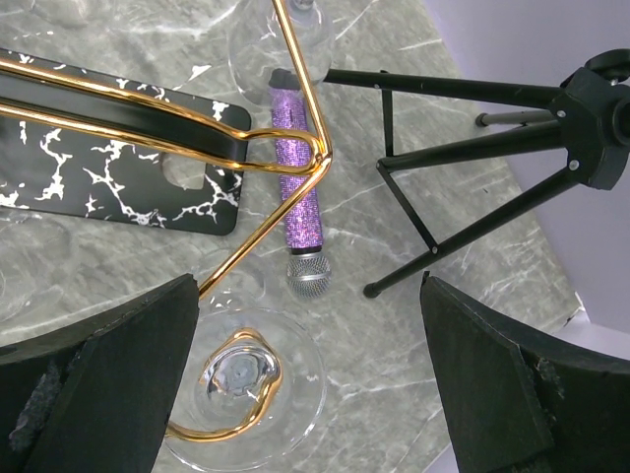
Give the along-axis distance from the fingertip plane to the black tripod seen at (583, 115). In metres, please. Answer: 0.105 m.
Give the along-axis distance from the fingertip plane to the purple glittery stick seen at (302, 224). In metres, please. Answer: 0.200 m.
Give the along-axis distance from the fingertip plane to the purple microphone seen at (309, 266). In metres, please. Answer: 0.164 m.
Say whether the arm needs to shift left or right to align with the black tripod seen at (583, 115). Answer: Right.
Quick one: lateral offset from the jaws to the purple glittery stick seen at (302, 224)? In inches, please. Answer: Left: 0.7 in.
